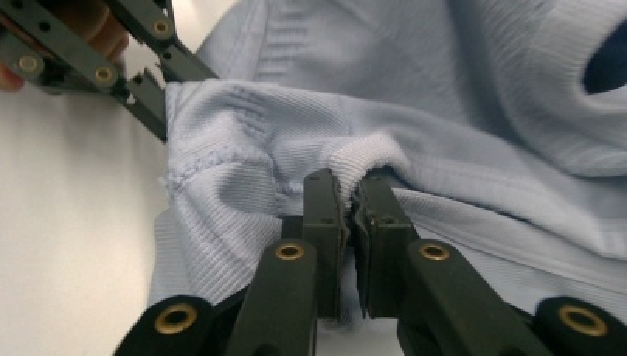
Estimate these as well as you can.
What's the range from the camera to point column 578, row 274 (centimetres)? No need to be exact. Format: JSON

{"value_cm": 12}

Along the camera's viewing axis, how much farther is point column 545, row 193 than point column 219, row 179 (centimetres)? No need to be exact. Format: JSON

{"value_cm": 4}

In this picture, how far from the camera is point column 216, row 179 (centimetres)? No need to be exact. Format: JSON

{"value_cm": 10}

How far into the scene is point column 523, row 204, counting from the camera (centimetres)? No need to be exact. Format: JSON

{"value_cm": 14}

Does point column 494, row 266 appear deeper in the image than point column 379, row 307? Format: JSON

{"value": true}

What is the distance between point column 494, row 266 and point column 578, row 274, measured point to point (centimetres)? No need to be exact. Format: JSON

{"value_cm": 3}

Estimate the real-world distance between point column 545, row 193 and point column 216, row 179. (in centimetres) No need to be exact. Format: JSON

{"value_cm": 13}

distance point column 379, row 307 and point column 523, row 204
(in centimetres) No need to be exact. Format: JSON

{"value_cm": 9}

